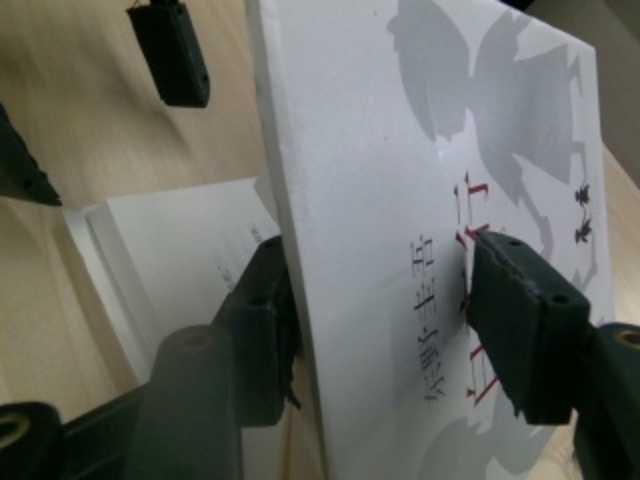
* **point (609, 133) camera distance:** 126.2 centimeters.
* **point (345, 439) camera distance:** 7.5 centimeters.
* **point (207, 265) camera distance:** 17.7 centimeters.
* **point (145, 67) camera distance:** 21.4 centimeters.
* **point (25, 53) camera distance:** 18.9 centimeters.
